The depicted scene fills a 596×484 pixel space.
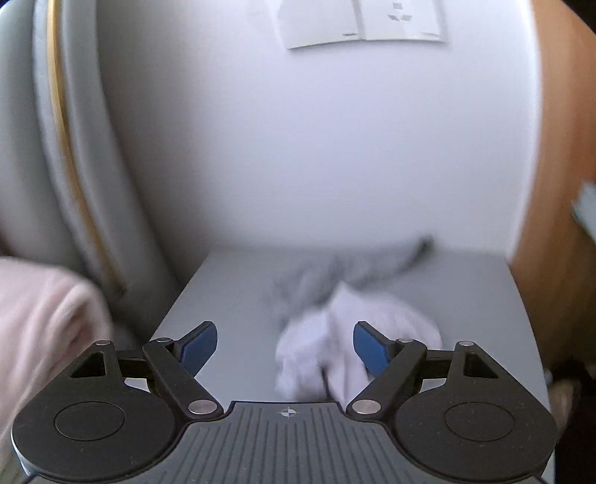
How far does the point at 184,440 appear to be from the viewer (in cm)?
4.5

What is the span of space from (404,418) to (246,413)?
0.113 feet

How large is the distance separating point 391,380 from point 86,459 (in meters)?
0.075

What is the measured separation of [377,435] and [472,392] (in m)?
0.030

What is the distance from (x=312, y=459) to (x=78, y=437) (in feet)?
0.160

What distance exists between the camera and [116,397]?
0.174 ft

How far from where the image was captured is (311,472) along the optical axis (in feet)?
0.129

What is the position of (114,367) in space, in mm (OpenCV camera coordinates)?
(-51, 29, 67)

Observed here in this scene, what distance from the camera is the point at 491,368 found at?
6.6cm

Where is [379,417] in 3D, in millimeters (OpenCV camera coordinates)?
(19, 33, 54)

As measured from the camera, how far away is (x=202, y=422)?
0.168 ft

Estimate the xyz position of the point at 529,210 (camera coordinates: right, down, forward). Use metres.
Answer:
(0.351, -0.085, 0.298)

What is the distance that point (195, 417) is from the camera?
2.07 inches

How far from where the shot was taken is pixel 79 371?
63 mm

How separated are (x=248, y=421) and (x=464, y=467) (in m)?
0.045

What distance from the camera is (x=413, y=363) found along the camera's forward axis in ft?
0.247

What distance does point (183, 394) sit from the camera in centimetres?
6.1
